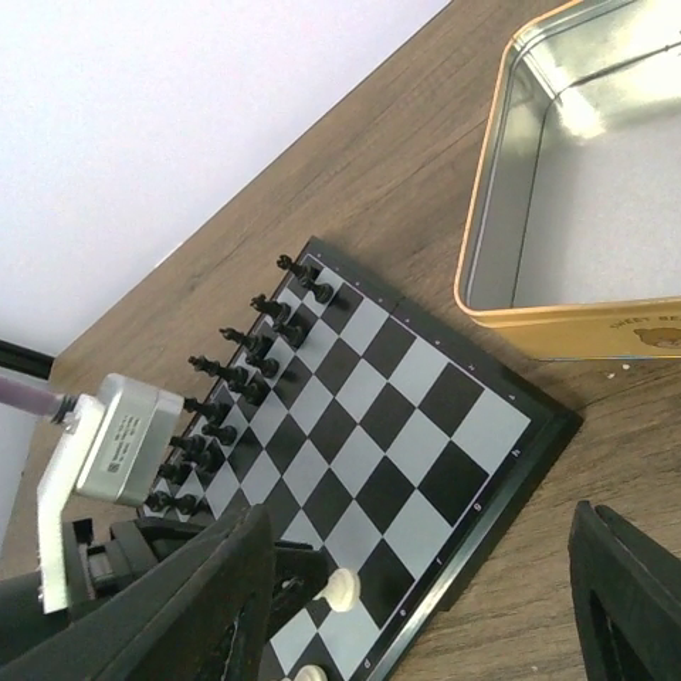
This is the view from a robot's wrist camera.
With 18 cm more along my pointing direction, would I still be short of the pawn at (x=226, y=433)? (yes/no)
Yes.
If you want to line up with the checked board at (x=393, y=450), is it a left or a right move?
It's left for the checked board at (x=393, y=450).
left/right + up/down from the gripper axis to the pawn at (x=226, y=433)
The gripper should go 14.4 cm left and 16.6 cm down.
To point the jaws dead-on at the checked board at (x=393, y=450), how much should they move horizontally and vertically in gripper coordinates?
It's 1.4 cm left and 11.4 cm down.
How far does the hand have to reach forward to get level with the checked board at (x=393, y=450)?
Approximately 18.2 cm.
